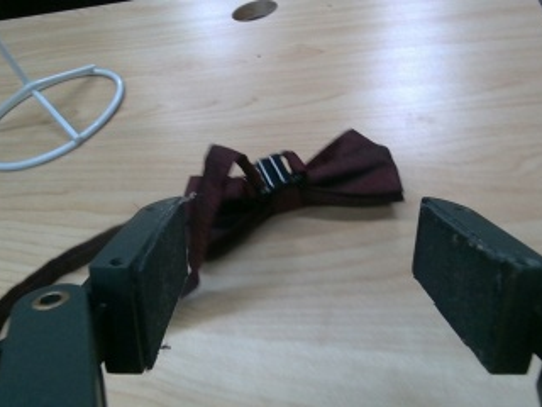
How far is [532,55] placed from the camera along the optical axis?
252mm

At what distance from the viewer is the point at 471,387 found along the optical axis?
138mm

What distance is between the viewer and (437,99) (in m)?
0.24

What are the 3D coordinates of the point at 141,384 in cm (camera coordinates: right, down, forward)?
(-5.8, 8.0, 16.3)

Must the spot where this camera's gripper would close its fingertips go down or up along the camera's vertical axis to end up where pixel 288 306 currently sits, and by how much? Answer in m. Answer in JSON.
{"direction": "down", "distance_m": 0.042}

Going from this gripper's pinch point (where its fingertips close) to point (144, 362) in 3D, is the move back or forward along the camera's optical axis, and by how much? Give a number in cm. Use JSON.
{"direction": "back", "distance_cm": 3.9}

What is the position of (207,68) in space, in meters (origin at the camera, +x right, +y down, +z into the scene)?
(-0.057, -0.120, 0.329)

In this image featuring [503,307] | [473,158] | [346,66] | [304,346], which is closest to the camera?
[503,307]

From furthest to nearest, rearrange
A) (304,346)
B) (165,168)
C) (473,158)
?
1. (165,168)
2. (473,158)
3. (304,346)

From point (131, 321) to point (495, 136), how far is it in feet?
0.72

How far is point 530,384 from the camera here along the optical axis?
0.13 m

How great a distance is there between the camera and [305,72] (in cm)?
29.3

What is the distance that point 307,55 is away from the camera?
309 millimetres

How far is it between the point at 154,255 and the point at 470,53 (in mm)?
281

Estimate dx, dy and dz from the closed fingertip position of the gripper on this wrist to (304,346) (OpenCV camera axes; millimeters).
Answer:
(5, 56, 47)

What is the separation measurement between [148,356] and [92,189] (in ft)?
0.69

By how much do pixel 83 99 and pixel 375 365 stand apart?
327mm

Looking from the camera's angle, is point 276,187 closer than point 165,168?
Yes

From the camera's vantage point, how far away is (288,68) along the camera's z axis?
30.2 cm

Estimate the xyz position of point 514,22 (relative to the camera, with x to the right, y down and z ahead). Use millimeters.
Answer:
(187, -139, 280)

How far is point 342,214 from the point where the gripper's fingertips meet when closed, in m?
0.09

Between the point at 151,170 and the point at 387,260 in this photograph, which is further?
the point at 151,170

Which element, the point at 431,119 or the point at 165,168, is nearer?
the point at 431,119

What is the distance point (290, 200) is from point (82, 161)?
0.573 ft

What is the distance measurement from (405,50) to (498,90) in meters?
0.08

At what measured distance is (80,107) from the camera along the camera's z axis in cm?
32.9

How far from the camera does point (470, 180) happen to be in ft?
0.65
